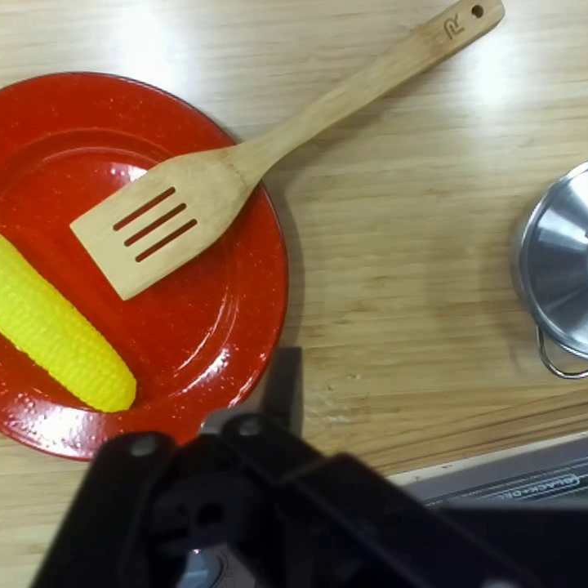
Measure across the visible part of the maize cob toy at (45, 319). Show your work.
True size ~ 4.1 cm
Opposite edges: (18, 348), (66, 299)
Size in pixels = sqrt((66 - 18)**2 + (348 - 299)**2) = 69 px
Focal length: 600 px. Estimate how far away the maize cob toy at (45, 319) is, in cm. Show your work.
Distance from the camera = focal length * true size / size in pixels = 600 * 4.1 / 69 = 35.7 cm
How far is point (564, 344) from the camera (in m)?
0.35
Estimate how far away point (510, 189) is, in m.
0.39
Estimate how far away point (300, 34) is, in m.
0.38
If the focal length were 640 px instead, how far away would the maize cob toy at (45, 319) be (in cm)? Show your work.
Distance from the camera = focal length * true size / size in pixels = 640 * 4.1 / 69 = 38.0 cm
